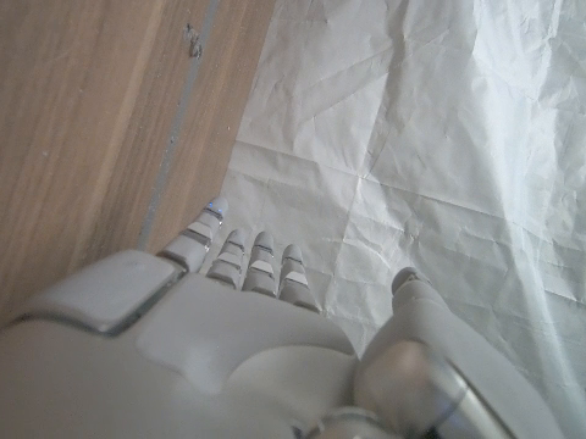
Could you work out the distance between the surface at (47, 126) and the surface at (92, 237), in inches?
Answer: Approx. 3 inches
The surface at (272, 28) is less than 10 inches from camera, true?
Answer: No
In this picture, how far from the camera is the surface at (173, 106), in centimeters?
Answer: Approx. 24 centimeters
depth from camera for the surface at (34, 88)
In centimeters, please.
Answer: Approx. 11 centimeters
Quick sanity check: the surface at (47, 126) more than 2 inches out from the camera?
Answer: Yes
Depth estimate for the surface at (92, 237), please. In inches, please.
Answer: Approx. 7 inches
